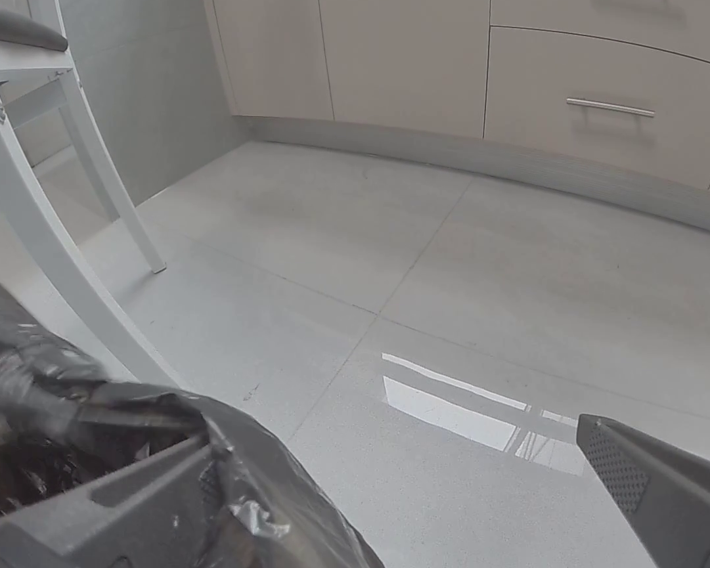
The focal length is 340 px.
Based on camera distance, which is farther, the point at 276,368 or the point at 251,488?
the point at 276,368

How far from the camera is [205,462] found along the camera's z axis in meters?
0.074

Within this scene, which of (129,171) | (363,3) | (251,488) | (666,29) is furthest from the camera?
(129,171)

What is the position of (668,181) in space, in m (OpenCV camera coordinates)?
(0.596, -0.189, 0.462)

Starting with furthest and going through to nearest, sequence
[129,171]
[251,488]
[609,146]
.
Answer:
[129,171] > [609,146] > [251,488]

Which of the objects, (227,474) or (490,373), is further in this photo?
(490,373)

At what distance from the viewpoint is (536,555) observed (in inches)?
9.22

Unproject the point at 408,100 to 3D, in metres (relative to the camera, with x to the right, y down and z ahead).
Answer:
(0.106, -0.385, 0.648)

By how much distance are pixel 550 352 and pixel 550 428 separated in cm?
10.3

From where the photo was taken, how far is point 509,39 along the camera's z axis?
454 mm

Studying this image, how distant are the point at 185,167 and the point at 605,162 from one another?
1.069 metres

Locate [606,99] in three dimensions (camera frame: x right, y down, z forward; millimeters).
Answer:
(417, -310, 422)

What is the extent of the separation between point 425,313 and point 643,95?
0.512 metres

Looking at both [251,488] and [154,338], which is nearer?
[251,488]

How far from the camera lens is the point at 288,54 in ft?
2.392

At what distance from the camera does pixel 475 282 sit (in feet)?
1.609

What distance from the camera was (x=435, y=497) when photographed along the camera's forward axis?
0.970 ft

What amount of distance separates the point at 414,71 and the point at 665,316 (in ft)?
2.073

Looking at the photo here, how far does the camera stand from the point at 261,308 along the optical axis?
1.706 ft

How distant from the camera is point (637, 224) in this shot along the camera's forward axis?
1.719ft

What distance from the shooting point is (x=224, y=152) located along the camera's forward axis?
102.9 centimetres

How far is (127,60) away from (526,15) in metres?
0.908

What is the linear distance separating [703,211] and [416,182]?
62.8cm
